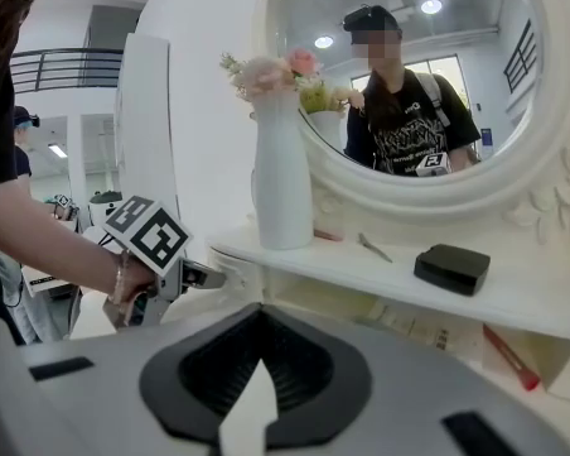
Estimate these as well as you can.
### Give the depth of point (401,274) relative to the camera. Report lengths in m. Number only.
0.185

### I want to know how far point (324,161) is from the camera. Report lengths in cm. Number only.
28.8

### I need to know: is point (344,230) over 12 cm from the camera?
yes

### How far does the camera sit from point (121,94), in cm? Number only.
60.2

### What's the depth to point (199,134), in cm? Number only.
60.7

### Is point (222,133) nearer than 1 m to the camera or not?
yes

